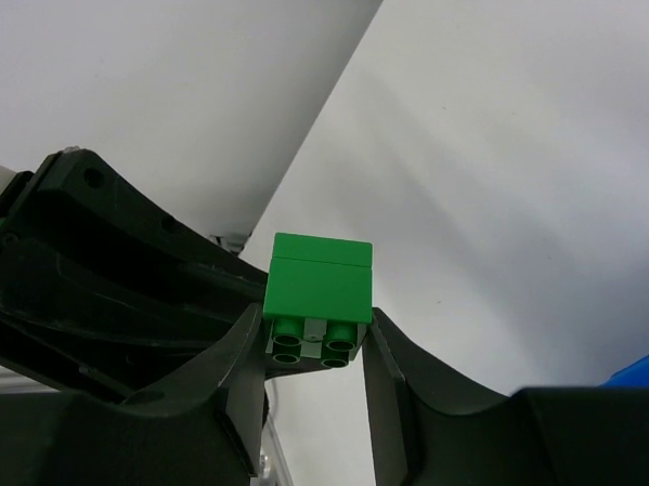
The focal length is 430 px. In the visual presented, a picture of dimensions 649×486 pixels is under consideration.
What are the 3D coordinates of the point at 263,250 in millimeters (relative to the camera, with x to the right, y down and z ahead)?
(-83, 11, 583)

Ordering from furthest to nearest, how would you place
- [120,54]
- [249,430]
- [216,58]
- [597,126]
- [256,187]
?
[256,187]
[216,58]
[120,54]
[597,126]
[249,430]

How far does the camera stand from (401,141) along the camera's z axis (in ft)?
1.324

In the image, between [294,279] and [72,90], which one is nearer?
[294,279]

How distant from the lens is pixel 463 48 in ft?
1.181

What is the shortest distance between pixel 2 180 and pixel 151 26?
15.53 inches

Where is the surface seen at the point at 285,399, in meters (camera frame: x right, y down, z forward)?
(-0.047, 0.188, 0.505)

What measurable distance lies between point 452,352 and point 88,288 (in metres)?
0.275

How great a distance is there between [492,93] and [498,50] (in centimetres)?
3.4

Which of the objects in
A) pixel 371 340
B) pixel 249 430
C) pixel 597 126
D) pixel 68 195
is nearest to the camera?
pixel 249 430

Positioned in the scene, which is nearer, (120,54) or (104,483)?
(104,483)

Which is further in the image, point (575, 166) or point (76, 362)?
point (575, 166)

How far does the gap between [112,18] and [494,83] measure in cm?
39.4

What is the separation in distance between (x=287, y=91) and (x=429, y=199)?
0.312 meters

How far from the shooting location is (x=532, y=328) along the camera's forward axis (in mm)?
288

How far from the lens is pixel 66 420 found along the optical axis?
0.033 metres

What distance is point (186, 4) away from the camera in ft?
1.536

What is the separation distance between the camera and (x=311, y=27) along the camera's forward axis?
0.537 metres

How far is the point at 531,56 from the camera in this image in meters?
0.312

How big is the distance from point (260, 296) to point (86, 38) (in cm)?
43.5

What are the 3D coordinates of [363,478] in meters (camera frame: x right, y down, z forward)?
(0.037, 0.222, 0.393)

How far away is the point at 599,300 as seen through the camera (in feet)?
0.846

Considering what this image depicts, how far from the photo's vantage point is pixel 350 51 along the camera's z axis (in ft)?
1.892
